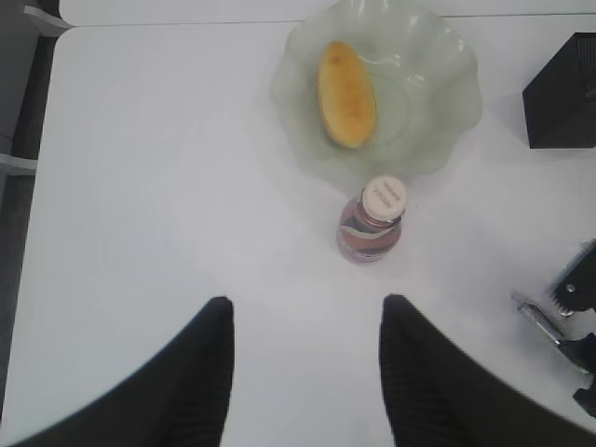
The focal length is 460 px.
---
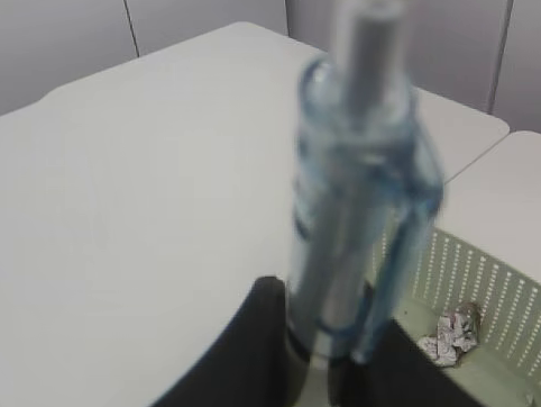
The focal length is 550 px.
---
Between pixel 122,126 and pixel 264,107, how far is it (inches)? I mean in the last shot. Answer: 8.1
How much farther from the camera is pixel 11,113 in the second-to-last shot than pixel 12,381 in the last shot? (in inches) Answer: 30.0
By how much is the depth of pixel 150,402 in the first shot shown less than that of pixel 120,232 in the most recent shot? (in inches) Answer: 22.0
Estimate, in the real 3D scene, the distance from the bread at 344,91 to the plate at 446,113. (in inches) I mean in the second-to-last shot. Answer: 4.6
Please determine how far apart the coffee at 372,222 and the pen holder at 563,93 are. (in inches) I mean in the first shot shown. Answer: 9.8
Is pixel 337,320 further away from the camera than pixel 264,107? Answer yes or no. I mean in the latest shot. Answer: No.
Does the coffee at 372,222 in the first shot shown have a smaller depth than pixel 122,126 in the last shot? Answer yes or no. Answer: Yes.
